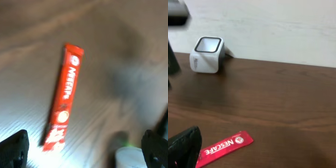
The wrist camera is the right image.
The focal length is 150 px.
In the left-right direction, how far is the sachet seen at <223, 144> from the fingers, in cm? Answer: 9 centimetres left
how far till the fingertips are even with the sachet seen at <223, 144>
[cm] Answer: 12 centimetres
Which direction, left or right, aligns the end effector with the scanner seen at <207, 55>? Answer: Left
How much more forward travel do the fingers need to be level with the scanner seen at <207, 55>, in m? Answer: 0.38 metres
